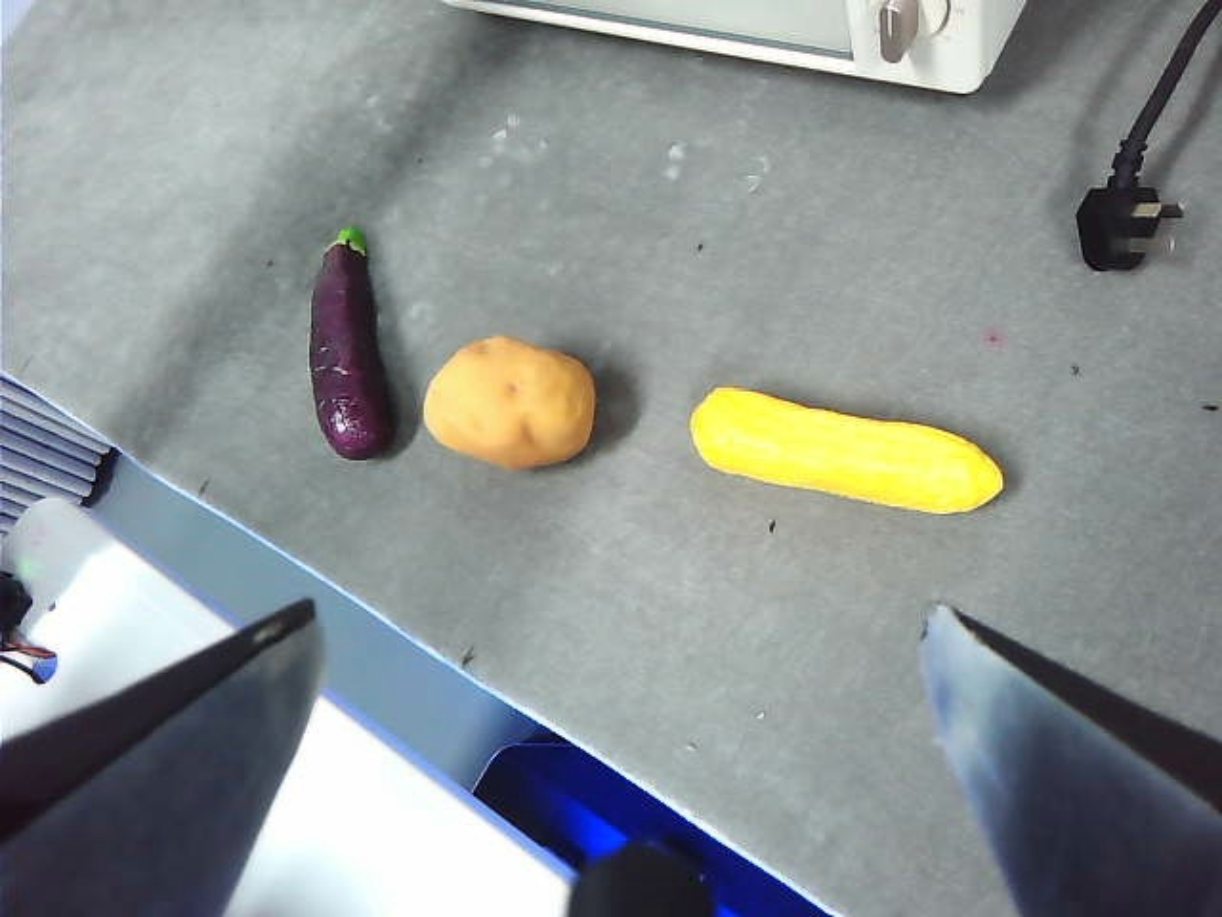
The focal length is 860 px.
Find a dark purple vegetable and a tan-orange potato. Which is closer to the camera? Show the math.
Dark purple vegetable: at (350, 350), depth ≈ 47.9 cm
Tan-orange potato: at (508, 400), depth ≈ 40.5 cm
Depths: 40.5 < 47.9
Closer: tan-orange potato
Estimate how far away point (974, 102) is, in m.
0.441
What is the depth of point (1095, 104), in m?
0.419
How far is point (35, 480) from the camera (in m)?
1.474
